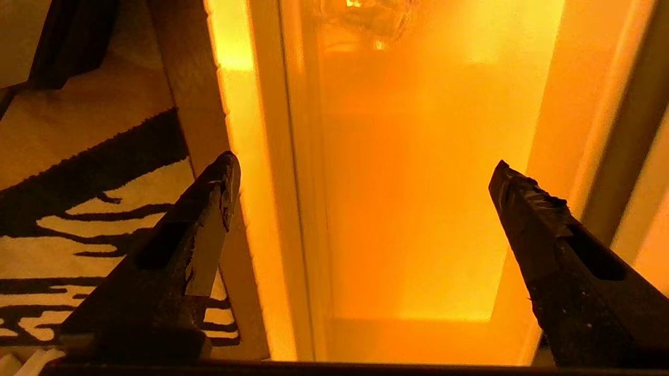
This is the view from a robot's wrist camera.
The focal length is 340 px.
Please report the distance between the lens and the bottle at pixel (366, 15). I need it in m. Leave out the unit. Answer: 0.24
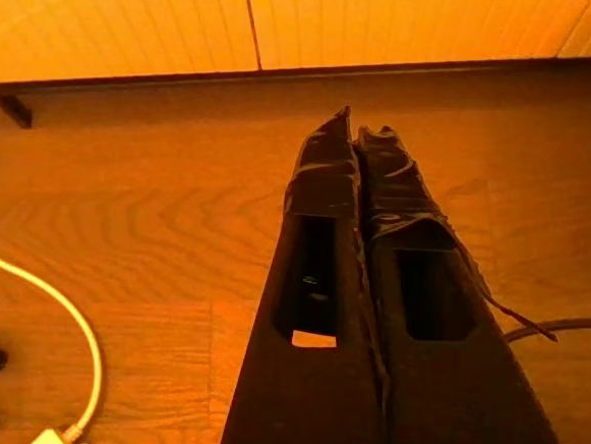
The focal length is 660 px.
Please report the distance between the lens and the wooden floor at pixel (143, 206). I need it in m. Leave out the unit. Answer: 0.80
